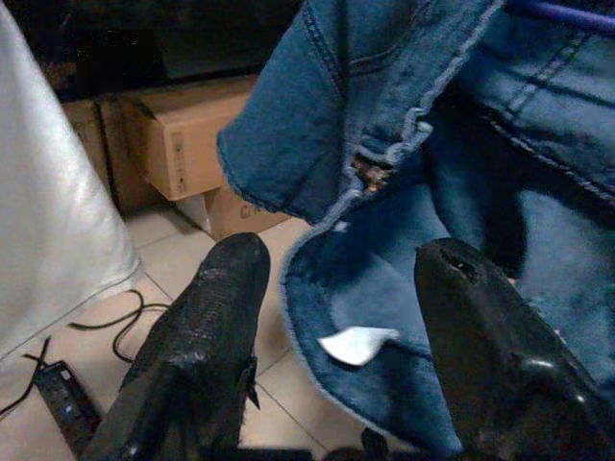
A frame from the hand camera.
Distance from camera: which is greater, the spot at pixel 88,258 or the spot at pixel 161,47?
spot at pixel 161,47
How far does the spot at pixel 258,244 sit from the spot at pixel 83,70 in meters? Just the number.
1.001
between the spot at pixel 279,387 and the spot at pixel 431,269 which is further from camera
spot at pixel 279,387
